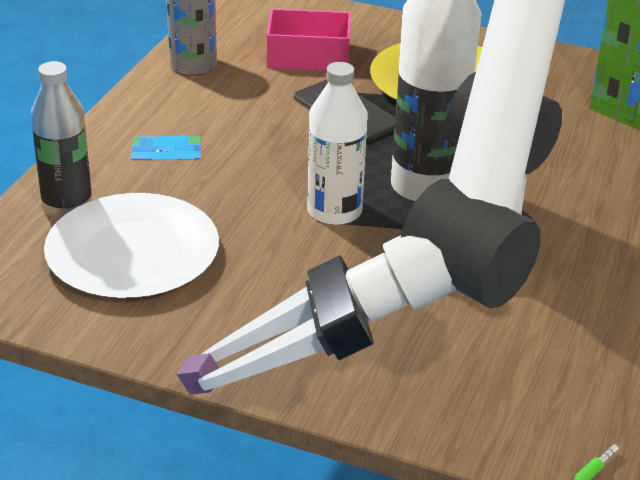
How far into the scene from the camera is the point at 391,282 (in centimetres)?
113.5

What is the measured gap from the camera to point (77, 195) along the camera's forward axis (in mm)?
1516

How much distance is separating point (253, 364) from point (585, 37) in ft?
7.693

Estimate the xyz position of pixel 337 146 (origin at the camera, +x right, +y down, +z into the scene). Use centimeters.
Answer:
(2.0, -10.5, 146.8)

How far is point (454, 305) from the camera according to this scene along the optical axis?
1.421m

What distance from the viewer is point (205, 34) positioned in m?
1.769

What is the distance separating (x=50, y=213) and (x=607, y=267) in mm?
647

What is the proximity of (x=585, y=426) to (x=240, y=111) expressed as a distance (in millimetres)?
681

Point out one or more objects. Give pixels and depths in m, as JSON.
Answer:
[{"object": "cube", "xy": [196, 372], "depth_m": 1.160}]

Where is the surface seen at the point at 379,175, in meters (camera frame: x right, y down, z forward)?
(0.074, -0.080, 1.617)

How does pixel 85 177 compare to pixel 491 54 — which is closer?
pixel 491 54

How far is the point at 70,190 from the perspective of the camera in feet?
4.946

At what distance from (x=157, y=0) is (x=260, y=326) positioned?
7.673 feet

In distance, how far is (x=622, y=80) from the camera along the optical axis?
67.04 inches

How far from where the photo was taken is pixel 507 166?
1150mm

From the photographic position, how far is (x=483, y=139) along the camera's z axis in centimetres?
115.7

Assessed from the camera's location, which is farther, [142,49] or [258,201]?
[142,49]

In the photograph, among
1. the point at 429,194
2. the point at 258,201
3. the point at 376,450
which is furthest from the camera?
the point at 258,201
